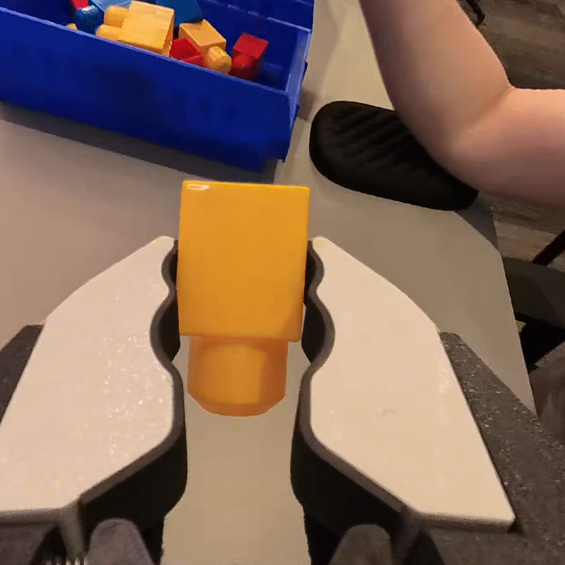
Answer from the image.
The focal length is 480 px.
foreground pick, the spot at (148, 164) vs the spot at (522, 29): The spot at (148, 164)
the spot at (21, 324) distance to camera: 33.1 cm
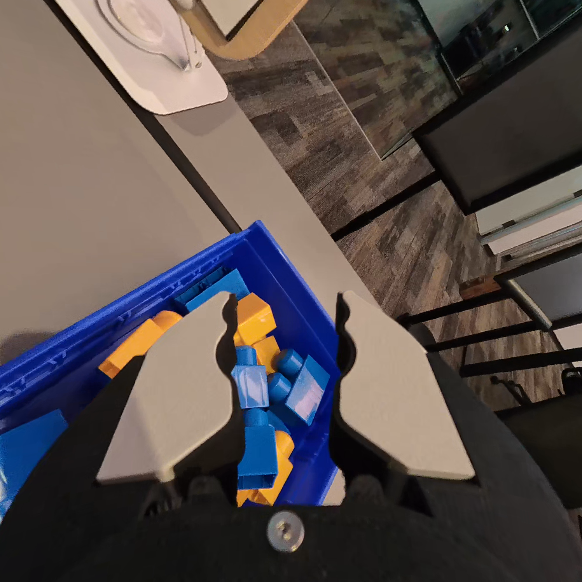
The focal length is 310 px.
foreground pick, the spot at (352, 254) vs the spot at (310, 18): The spot at (352, 254)
the spot at (481, 287) distance to camera: 265.9 cm
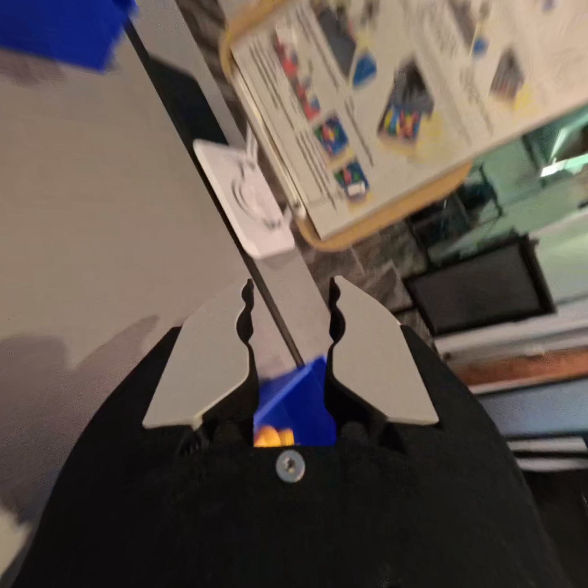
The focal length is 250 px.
foreground pick, the spot at (89, 75) vs the spot at (382, 273): The spot at (89, 75)
the spot at (59, 192) distance to camera: 26.0 cm
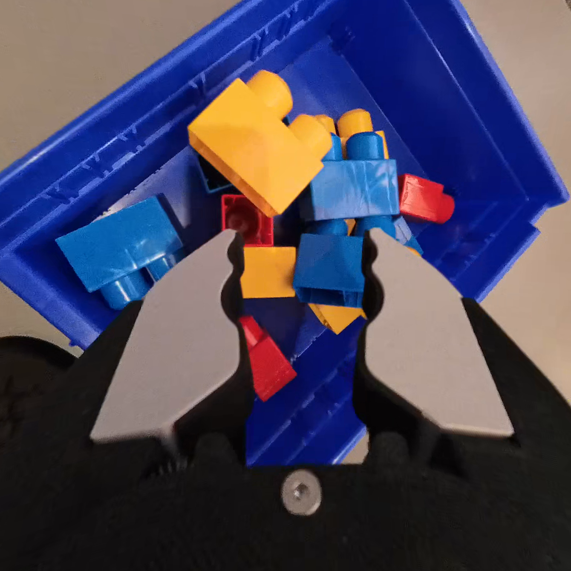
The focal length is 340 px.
foreground pick, the spot at (439, 136) vs the spot at (317, 187): The spot at (317, 187)
the spot at (304, 387) distance to camera: 26.1 cm
